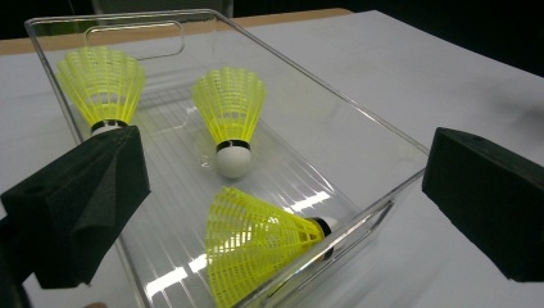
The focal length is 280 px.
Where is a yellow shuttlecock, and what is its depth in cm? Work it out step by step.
Location: (100, 76)
Edge pixels: (82, 48), (130, 119)
Size in pixels = √((130 - 82)² + (119 - 48)²) = 86 px
Physical size ≈ 6.1 cm
Distance from the camera = focal length × physical size / size in pixels = 280 × 6.1 / 86 = 19.9 cm
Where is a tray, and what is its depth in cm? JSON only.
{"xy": [339, 164], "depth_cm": 22.3}
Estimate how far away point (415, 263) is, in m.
0.19
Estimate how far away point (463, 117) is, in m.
0.35
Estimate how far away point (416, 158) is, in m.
0.16
